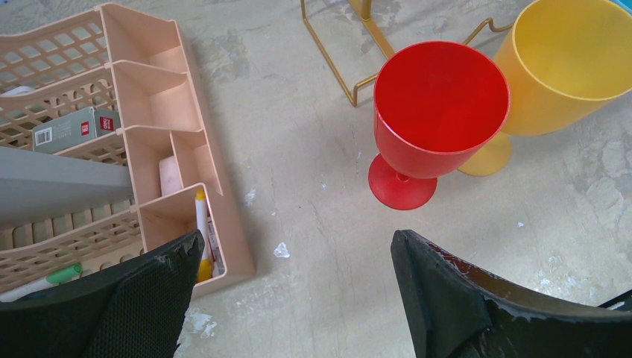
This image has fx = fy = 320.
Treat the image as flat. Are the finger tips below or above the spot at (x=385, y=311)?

above

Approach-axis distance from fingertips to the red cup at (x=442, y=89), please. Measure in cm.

14 cm

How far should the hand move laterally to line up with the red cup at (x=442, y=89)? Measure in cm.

right by 10 cm

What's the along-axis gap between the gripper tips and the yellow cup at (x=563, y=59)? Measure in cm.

16 cm

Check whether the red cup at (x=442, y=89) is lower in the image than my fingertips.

no

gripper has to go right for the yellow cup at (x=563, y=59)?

yes

